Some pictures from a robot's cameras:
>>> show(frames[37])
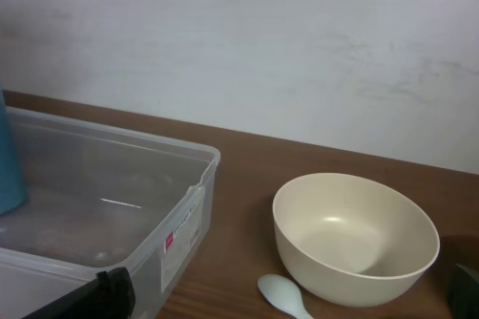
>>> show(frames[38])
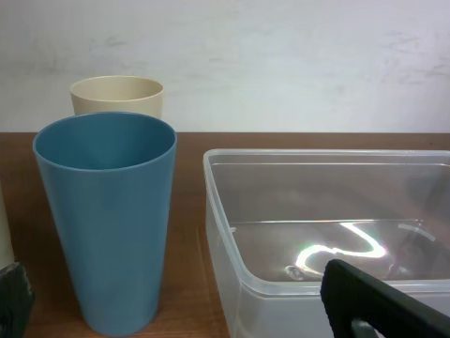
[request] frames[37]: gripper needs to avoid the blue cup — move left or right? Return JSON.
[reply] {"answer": "right"}
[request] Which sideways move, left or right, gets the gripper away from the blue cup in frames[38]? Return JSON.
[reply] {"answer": "right"}
